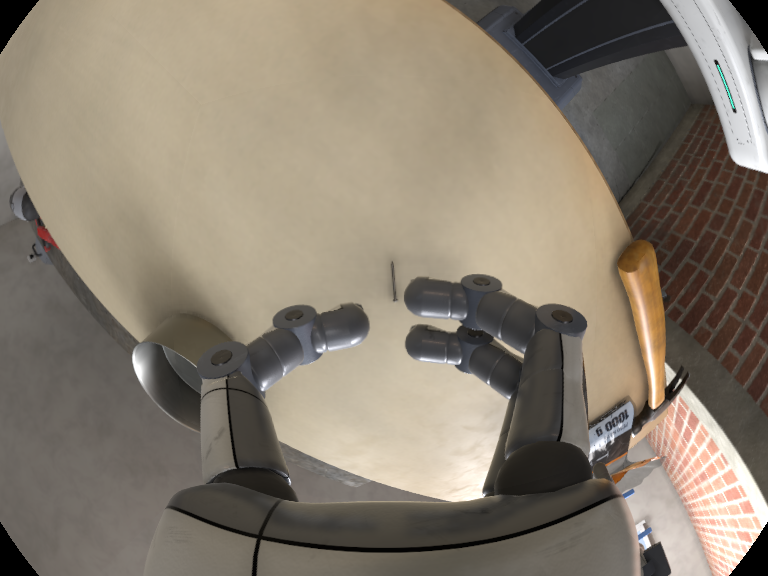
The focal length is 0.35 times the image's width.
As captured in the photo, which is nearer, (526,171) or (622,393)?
(526,171)

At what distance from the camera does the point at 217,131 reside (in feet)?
0.381

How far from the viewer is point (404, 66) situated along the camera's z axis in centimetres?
10.4

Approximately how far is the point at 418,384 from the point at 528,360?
0.461 feet

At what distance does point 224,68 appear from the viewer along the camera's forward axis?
0.099m

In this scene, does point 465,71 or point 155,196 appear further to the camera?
point 155,196

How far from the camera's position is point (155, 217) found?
0.447 feet

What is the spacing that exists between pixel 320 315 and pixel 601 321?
211mm

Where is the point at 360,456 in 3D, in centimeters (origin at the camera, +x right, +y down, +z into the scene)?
(-2.4, 17.3, 24.1)

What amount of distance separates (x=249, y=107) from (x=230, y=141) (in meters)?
0.022

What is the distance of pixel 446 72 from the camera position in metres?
0.105

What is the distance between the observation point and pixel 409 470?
0.255 meters

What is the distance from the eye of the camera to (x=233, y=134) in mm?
118

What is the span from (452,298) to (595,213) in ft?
0.423

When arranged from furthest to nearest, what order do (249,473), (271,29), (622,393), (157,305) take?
(622,393)
(157,305)
(271,29)
(249,473)

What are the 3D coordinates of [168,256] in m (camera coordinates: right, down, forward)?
(-0.153, -0.022, 0.149)

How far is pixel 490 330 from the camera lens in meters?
0.087

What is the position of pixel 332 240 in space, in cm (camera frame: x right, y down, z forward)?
(-2.8, -2.6, 14.6)

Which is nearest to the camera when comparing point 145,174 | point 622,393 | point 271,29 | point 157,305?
point 271,29

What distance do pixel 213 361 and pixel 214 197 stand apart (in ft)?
0.352

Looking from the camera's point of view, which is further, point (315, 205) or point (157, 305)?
point (157, 305)

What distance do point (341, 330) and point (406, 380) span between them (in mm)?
107

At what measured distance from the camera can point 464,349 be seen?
0.339ft
